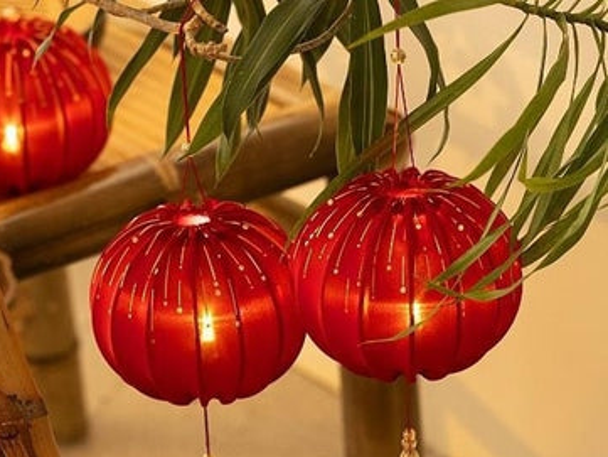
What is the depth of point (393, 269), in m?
2.297
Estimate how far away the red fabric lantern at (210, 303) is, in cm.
234.0
